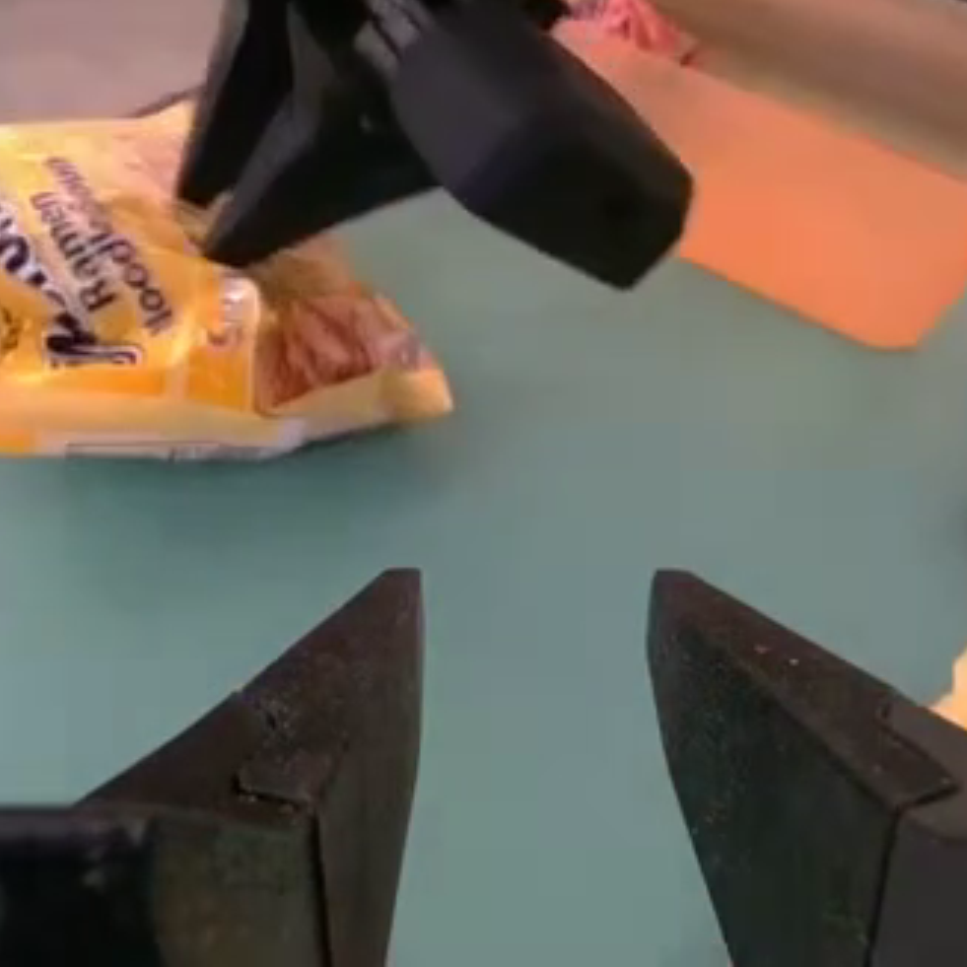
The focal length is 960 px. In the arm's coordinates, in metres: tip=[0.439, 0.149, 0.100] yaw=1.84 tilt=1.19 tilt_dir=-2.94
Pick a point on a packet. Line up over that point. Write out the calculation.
Packet: at (137, 303)
Going straight down, the gripper lands at: (418, 947)
Gap right in the picture ≈ -0.080 m
Gap up in the picture ≈ 0.129 m
Picture right, in the arm's axes = (cos(yaw), sin(yaw)) = (cos(1.84), sin(1.84)) = (-0.266, 0.964)
Picture up, in the arm's axes = (-sin(yaw), cos(yaw)) = (-0.964, -0.266)
Move = gap right × picture right + gap up × picture up = -0.080 × (-0.266, 0.964) + 0.129 × (-0.964, -0.266) = (-0.103, -0.111) m
Target = tip + move = (0.439, 0.149) + (-0.103, -0.111) = (0.336, 0.038) m
Distance to move = √((-0.103)² + (-0.111)²) = 0.151 m
Lined up before the move (within 0.02 m)? 0.151 ≥ 0.02, so no
